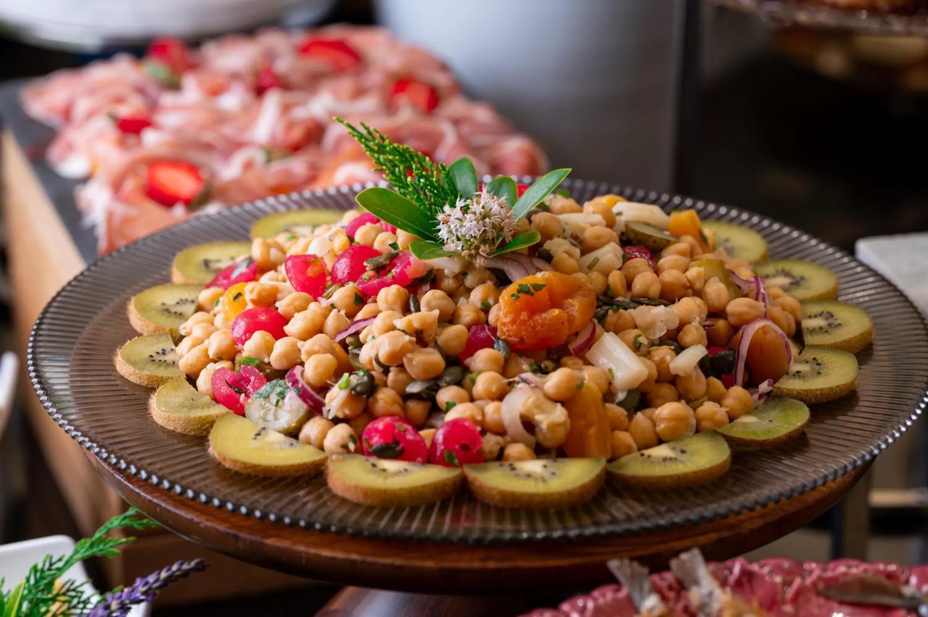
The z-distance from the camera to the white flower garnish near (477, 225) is 62.2 cm.
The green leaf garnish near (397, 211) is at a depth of 65.2 cm.
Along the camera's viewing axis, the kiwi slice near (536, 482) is 56.9 cm out.
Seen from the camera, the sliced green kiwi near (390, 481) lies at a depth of 56.6 cm.
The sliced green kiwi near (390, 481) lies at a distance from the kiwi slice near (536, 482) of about 5.3 cm.
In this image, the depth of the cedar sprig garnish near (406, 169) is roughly 67.8 cm.
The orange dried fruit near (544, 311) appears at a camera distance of 61.6 cm.
